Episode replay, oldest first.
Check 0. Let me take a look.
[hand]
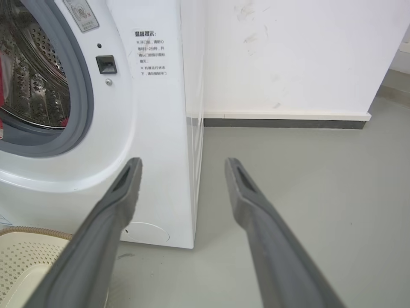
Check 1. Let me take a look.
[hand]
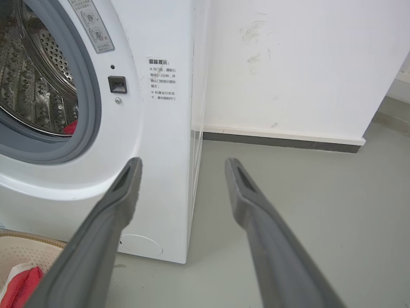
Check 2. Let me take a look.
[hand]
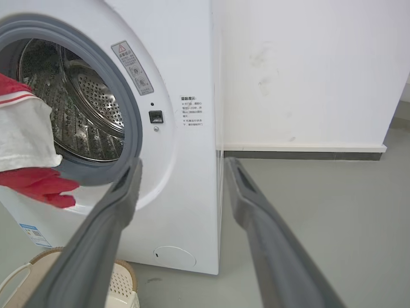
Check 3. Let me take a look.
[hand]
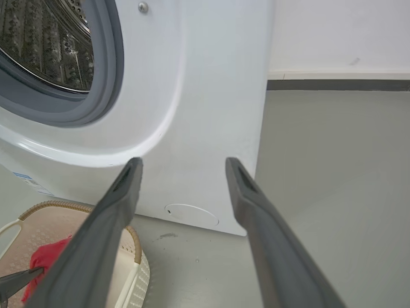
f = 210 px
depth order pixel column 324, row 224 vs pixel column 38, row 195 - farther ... pixel column 38, row 195
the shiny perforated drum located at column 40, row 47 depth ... 46.5 centimeters
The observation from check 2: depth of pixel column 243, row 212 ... 8.8 centimeters
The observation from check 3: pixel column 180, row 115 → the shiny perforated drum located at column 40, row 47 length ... 50.0 centimeters
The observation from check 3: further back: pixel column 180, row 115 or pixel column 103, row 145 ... pixel column 103, row 145
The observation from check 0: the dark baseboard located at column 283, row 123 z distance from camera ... 95.8 centimeters
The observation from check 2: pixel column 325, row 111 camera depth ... 89.5 centimeters
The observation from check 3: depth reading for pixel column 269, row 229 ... 7.5 centimeters
